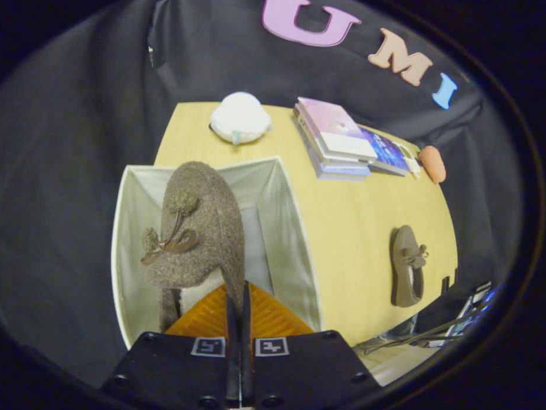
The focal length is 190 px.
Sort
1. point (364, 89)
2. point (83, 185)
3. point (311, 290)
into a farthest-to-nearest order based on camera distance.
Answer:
point (364, 89) > point (83, 185) > point (311, 290)

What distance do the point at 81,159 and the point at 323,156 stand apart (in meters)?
0.573

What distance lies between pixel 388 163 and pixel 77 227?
85.0 cm

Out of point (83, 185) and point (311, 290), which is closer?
point (311, 290)

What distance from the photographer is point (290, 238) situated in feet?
0.741

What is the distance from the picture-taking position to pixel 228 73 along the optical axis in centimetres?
49.7

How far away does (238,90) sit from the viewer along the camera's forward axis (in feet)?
1.864

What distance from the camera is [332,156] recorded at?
0.413 m

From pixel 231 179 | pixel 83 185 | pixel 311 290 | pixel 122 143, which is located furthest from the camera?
pixel 122 143

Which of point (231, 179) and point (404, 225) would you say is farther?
point (404, 225)

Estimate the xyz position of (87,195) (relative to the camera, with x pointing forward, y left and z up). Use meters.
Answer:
(0.311, 0.454, 0.038)

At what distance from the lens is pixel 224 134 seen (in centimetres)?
40.1

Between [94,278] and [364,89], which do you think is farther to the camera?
[364,89]

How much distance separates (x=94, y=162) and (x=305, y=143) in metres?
0.571

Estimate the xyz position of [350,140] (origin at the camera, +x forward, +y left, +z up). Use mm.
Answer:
(428, -197, 181)

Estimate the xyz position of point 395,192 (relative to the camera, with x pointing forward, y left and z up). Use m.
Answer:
(0.511, -0.383, 0.048)

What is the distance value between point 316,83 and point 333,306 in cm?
77.4

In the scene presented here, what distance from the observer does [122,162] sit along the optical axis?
44.8 centimetres

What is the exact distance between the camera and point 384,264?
0.384 meters

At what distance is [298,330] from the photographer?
76mm

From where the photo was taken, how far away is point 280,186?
24.0cm

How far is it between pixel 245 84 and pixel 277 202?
57.2 centimetres

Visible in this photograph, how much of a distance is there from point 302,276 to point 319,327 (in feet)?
0.223
